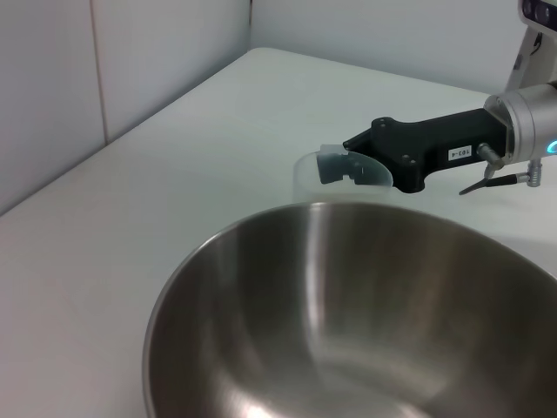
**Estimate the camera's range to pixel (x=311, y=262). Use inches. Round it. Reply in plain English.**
Pixel (x=311, y=262) is at a depth of 13 in.

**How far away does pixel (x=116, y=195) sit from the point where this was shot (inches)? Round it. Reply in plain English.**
Seen from the camera, pixel (x=116, y=195) lies at a depth of 18 in.

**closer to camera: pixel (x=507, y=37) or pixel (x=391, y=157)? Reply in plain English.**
When pixel (x=507, y=37) and pixel (x=391, y=157) are compared by distance to the camera, the closer is pixel (x=391, y=157).

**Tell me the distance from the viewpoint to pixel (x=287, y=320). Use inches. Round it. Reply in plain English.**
The z-distance from the camera to pixel (x=287, y=320) is 13 in.

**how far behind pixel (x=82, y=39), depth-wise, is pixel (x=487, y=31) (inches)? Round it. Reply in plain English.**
The difference in camera distance, pixel (x=487, y=31) minus pixel (x=82, y=39), is 9 in.

